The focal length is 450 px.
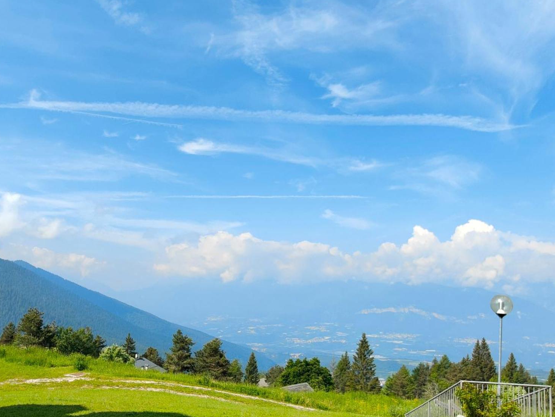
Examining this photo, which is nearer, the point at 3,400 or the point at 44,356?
the point at 3,400

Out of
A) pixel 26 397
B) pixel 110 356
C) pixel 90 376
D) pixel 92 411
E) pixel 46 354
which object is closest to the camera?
pixel 92 411

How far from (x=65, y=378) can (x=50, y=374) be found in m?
1.52

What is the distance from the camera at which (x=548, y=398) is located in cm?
1600

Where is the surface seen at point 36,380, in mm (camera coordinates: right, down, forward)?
(-11915, 8512, 21090)

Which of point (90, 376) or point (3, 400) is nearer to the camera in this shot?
point (3, 400)

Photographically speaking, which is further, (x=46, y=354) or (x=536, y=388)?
(x=46, y=354)

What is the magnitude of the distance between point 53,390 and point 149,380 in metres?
6.34

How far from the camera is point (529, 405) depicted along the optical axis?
52.8ft

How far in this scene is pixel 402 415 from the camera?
21.8m

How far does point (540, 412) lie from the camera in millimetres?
15875

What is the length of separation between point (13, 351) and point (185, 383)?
37.5 ft

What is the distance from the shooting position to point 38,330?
75.8m

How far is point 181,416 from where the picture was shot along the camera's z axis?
1334 cm

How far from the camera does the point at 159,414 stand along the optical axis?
13498 mm

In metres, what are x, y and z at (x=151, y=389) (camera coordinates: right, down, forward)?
(-6.09, 8.72, 20.90)

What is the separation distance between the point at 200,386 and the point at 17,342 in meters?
44.7

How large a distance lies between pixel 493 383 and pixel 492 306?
2926 millimetres

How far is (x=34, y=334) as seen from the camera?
246ft

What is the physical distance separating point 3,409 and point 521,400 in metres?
17.5

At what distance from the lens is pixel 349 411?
75.5 ft

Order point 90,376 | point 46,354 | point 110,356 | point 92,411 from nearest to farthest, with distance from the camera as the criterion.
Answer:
point 92,411 < point 90,376 < point 46,354 < point 110,356

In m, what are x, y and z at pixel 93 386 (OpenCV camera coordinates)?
(-8.79, 8.50, 20.56)
